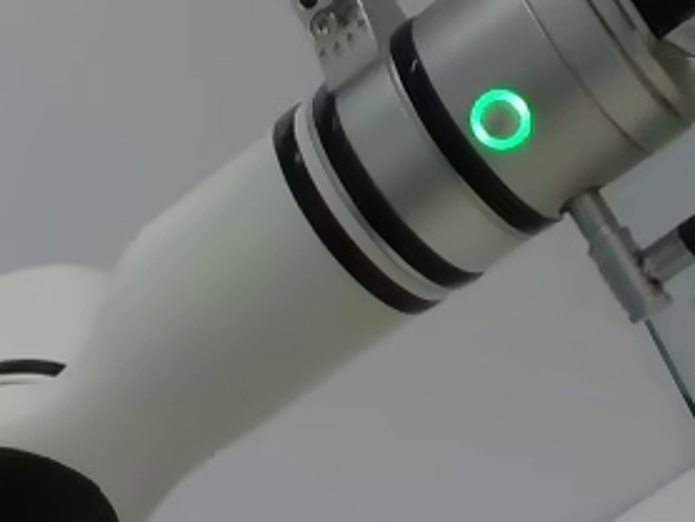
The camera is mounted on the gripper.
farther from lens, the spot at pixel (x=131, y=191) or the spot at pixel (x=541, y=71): the spot at pixel (x=131, y=191)
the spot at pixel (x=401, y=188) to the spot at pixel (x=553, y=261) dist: 0.597 metres
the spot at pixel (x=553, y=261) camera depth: 0.941 metres
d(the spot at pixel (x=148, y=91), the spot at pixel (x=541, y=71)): 0.564 metres
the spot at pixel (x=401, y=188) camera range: 0.356 metres
